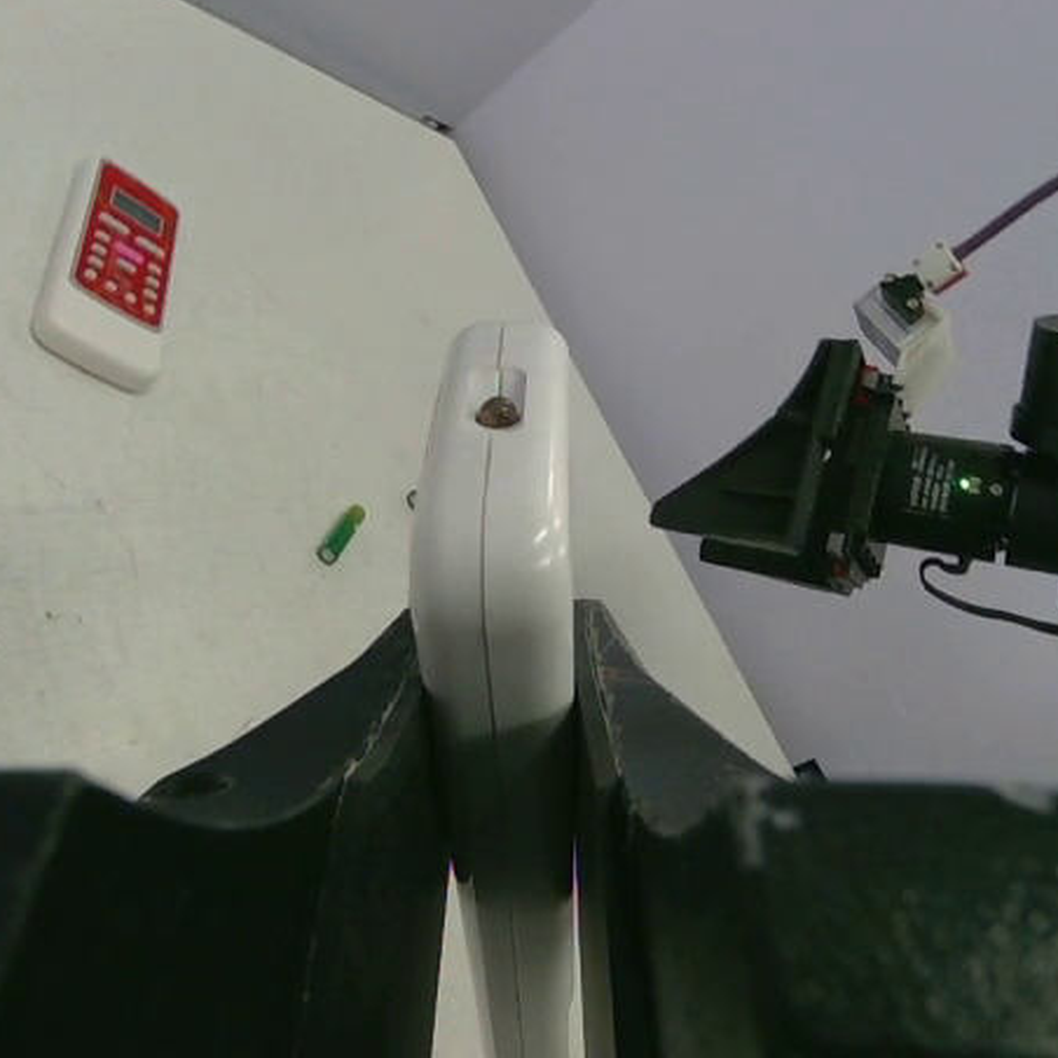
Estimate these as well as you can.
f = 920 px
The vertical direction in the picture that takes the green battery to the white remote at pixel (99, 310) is up.
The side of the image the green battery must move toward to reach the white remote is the left.
